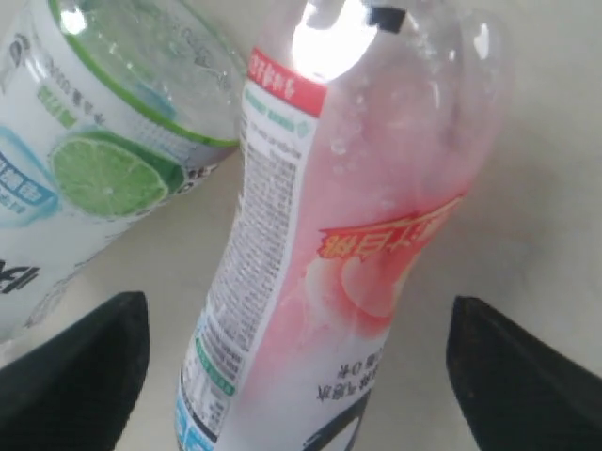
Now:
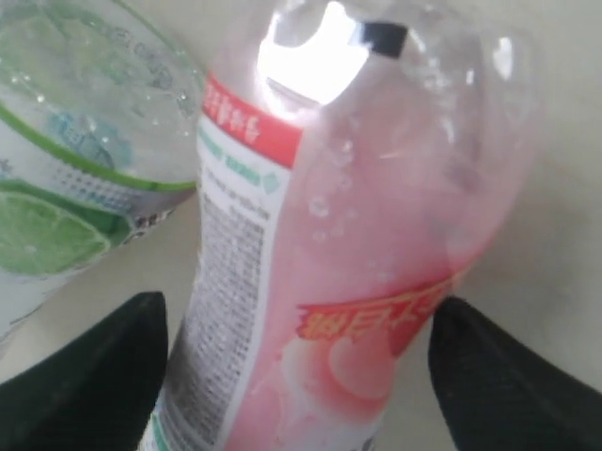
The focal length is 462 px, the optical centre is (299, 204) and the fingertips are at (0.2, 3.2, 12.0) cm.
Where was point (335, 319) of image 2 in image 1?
[347, 241]
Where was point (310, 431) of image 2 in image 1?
[326, 339]
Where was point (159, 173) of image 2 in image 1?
[210, 131]
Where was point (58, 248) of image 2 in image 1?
[129, 190]
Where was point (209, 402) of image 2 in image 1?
[246, 316]
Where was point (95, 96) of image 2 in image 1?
[161, 68]
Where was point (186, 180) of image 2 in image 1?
[230, 139]
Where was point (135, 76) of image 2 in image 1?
[186, 55]
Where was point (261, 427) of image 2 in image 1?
[286, 335]
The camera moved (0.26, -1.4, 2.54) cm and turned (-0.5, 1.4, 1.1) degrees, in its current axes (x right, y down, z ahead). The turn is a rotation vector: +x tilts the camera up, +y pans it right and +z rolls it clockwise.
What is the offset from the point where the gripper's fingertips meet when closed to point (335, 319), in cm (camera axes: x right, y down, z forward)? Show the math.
Match in image 1: (347, 241)
Lens distortion: small
Corrected for the turn = (347, 241) rotated by (0.5, -1.4, -1.1) degrees = (336, 236)
Disparity in y = 236 − 319 = -83 px
Pixels from centre = 236 − 204 = 32 px
Depth = (focal length × move down − pixels from centre × move ahead) ÷ disparity = (462 × (-1.4) − 32 × 2.54) ÷ (-83) = (-646.8 − 81.28) ÷ (-83) = -728.08 ÷ (-83) = 8.8 cm
Right of the camera = (x − centre x) × depth ÷ focal length = (335 − 299) × 8.8 ÷ 462 = 0.7 cm
Down from the camera = (y − centre y) × depth ÷ focal length = (319 − 204) × 8.8 ÷ 462 = 2.2 cm
From the fingertips = (right, down, depth) − fingertips = (0.7, 2.2, 8.8) − (0.2, 3.2, 12.0) = (0.5, -1.0, -3.2) cm
If I closed now, would that point be between the fingertips? no
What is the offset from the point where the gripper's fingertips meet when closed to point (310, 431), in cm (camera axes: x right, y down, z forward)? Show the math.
Match in image 1: (326, 339)
Lens distortion: small
Corrected for the turn = (326, 339) rotated by (0.5, -1.4, -1.1) degrees = (317, 334)
Disparity in y = 334 − 431 = -97 px
Pixels from centre = 334 − 204 = 130 px
Depth = (focal length × move down − pixels from centre × move ahead) ÷ disparity = (462 × (-1.4) − 130 × 2.54) ÷ (-97) = (-646.8 − 330.2) ÷ (-97) = -977 ÷ (-97) = 10.1 cm
Right of the camera = (x − centre x) × depth ÷ focal length = (310 − 299) × 10.1 ÷ 462 = 0.2 cm
Down from the camera = (y − centre y) × depth ÷ focal length = (431 − 204) × 10.1 ÷ 462 = 5.0 cm
From the fingertips = (right, down, depth) − fingertips = (0.2, 5.0, 10.1) − (0.2, 3.2, 12.0) = (0.0, 1.8, -1.9) cm
If I closed now, would that point be between the fingertips? yes
